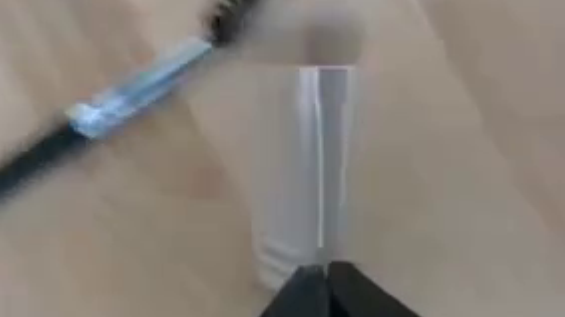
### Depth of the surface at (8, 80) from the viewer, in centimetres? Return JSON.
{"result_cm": 12.8}

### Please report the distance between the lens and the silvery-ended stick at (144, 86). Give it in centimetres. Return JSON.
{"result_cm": 12.6}

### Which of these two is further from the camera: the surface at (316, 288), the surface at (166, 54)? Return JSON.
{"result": "surface at (166, 54)"}

